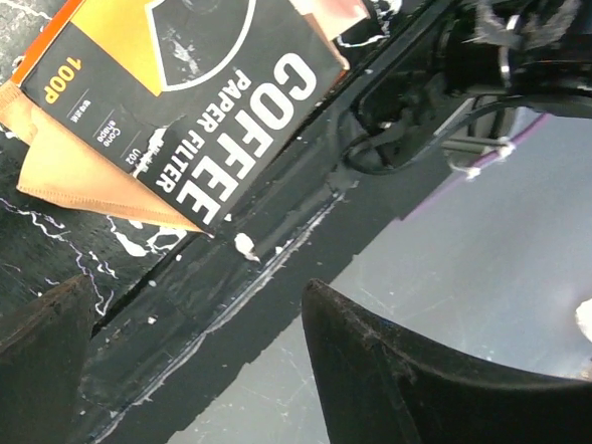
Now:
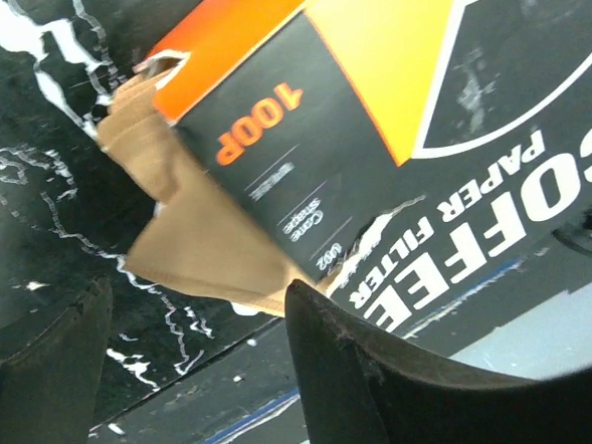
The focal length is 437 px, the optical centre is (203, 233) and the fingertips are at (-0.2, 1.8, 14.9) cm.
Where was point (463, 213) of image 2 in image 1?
[219, 126]
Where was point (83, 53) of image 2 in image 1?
out of view
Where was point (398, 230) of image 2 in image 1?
[176, 139]
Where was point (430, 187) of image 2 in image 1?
[185, 109]
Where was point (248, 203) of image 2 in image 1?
[70, 125]
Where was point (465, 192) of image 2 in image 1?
[212, 111]
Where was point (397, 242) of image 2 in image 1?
[179, 147]
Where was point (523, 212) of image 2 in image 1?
[262, 123]
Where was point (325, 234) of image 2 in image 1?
[125, 142]
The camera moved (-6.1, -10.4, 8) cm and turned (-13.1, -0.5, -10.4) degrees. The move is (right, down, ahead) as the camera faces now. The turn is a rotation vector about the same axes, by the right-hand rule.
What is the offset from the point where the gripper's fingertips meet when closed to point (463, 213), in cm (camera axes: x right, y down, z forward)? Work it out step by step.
In image 1: (219, 126)
Lens distortion: small
With the camera's turn undone = (219, 126) rotated by (13.1, 0.5, 10.4) degrees = (255, 18)
Shift in x = 255 - 463 = -208 px
Pixels from centre = 255 - 203 = 52 px
Depth = (focal length * move right - pixels from centre * move ahead) / shift = (437 * (-6.1) - 52 * 8) / (-208) = (-2665.7 - 416) / (-208) = -3081.7 / (-208) = 14.8 cm
Right of the camera = (x - centre x) * depth / focal length = (463 - 203) * 14.8 / 437 = 8.8 cm
Down from the camera = (y - centre y) * depth / focal length = (213 - 233) * 14.8 / 437 = -0.7 cm
From the fingertips = (right, down, depth) - fingertips = (8.8, -0.7, 14.8) - (-0.2, 1.8, 14.9) = (9.0, -2.5, -0.1) cm
Would closing now pinch that exact spot? no
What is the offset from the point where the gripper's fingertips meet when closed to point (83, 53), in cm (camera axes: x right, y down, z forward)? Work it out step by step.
In image 1: out of view, so can't triangulate
Depth ≈ 13.9 cm
Right of the camera = (x - centre x) * depth / focal length = (83 - 203) * 13.9 / 437 = -3.8 cm
Down from the camera = (y - centre y) * depth / focal length = (53 - 233) * 13.9 / 437 = -5.7 cm
From the fingertips = (right, down, depth) - fingertips = (-3.8, -5.7, 13.9) - (-0.2, 1.8, 14.9) = (-3.6, -7.5, -1.0) cm
Would closing now pinch that exact spot? no
